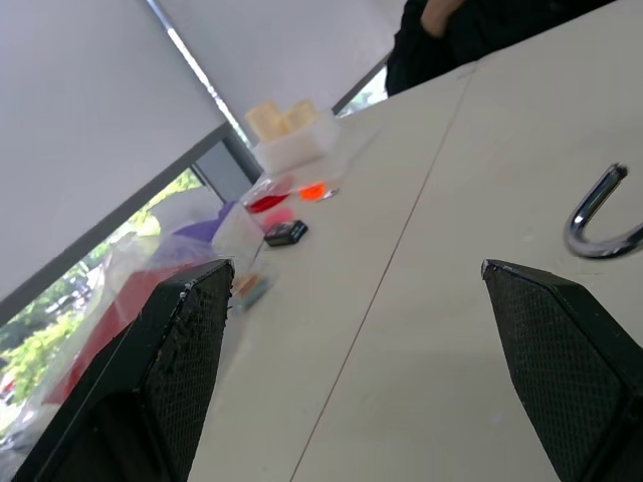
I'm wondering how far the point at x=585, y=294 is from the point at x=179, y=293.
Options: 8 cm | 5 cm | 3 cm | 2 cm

8 cm

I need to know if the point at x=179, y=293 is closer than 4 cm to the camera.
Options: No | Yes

No

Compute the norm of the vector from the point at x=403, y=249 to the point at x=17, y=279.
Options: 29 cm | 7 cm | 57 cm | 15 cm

57 cm

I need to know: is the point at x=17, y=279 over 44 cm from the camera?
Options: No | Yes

Yes

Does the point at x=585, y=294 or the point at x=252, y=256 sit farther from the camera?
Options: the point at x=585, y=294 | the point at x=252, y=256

the point at x=252, y=256

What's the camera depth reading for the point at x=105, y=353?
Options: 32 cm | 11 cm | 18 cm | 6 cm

6 cm

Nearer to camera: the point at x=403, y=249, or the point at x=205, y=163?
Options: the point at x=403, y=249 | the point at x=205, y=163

the point at x=403, y=249

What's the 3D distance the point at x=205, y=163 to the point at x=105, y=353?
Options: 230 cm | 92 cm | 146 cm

92 cm

